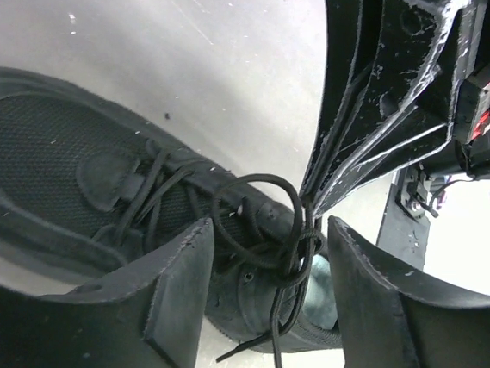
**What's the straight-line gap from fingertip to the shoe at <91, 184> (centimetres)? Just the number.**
7.7

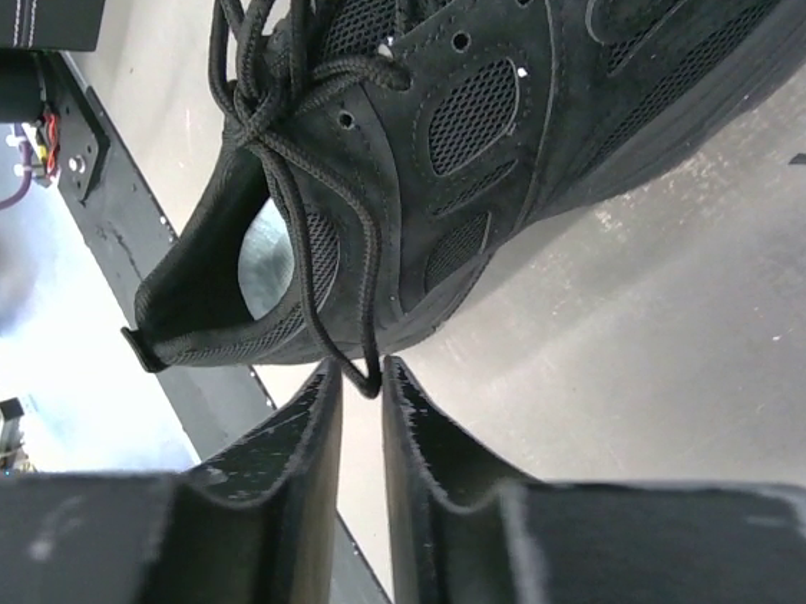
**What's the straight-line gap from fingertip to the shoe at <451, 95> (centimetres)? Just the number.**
7.2

